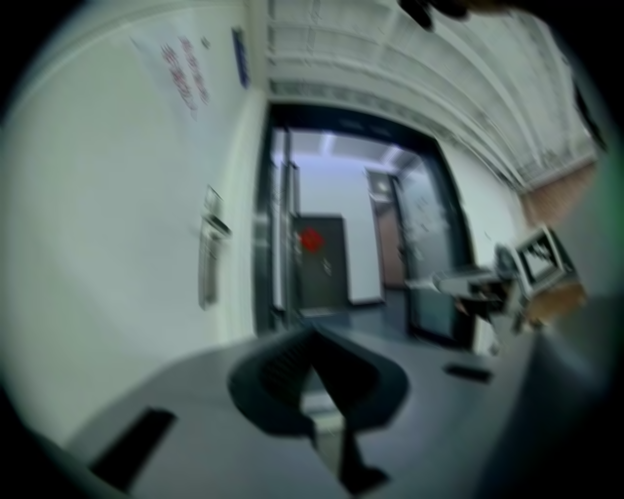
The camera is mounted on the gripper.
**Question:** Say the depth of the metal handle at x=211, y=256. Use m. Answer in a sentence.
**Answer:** The distance between the lens and the metal handle at x=211, y=256 is 0.35 m.

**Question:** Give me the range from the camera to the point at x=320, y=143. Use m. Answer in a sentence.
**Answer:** From where the picture was taken, the point at x=320, y=143 is about 3.28 m away.

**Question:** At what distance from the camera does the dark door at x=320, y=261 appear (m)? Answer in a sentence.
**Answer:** The camera sees the dark door at x=320, y=261 at a depth of 3.37 m.

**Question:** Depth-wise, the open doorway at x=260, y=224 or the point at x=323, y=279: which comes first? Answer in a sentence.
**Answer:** Comparing how far the open doorway at x=260, y=224 and the point at x=323, y=279 are from the camera, the nearer is the open doorway at x=260, y=224.

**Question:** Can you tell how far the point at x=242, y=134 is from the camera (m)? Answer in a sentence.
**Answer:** As far as I can tell, the point at x=242, y=134 is 0.50 m from the camera.

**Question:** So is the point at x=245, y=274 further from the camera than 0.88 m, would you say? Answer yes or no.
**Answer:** No.

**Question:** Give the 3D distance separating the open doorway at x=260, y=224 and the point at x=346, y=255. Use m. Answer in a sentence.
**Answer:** distance from the open doorway at x=260, y=224 to the point at x=346, y=255 is roughly 2.93 m

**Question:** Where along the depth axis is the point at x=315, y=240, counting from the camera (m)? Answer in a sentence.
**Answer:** Seen from the camera, the point at x=315, y=240 lies at a depth of 3.41 m.

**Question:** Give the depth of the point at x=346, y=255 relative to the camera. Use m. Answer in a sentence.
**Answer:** As far as I can tell, the point at x=346, y=255 is 3.44 m from the camera.

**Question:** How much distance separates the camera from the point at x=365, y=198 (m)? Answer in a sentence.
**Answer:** From the lens, the point at x=365, y=198 is about 3.65 m away.

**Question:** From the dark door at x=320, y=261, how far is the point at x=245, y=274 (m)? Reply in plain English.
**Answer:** Straight-line distance, the dark door at x=320, y=261 to the point at x=245, y=274: 2.91 m.

